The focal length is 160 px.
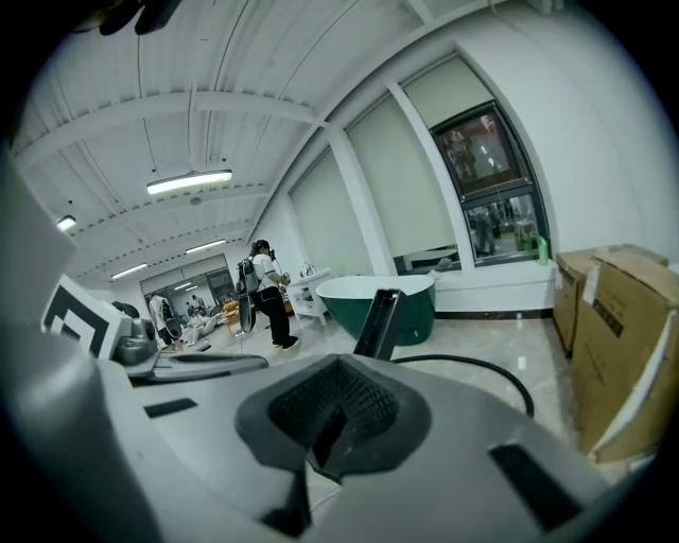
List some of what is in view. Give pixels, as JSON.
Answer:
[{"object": "wand", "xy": [379, 321]}]

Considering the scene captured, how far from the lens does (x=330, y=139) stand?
5.820 feet

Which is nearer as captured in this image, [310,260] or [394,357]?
[394,357]

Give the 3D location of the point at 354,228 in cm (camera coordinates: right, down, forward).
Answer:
(18.5, -59.7, 209.8)

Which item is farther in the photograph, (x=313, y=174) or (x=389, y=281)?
(x=313, y=174)

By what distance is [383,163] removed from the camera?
5.168 ft

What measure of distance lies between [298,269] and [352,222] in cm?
162.7

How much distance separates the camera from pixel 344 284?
1.972 meters

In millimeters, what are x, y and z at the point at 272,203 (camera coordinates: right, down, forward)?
(-1547, -1569, 3260)

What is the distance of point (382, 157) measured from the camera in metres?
1.555

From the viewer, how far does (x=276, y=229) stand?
3453 millimetres

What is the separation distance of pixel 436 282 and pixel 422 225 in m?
0.604

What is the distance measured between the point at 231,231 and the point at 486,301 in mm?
5405

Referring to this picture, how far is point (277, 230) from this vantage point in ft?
11.244

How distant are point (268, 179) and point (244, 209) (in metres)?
1.258

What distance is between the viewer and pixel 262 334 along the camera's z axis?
267.9 centimetres

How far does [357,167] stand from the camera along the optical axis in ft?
5.717

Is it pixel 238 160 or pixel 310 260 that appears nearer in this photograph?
pixel 238 160
